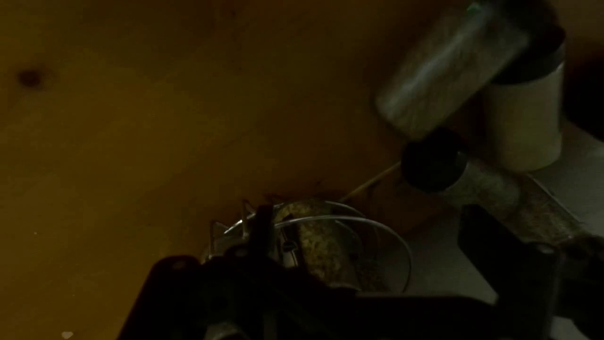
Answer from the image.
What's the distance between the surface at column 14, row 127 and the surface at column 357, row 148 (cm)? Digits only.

20.2

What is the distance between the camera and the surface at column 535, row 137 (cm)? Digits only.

21.8

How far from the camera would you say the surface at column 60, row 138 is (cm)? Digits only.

19.5

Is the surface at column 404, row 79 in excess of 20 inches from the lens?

No.

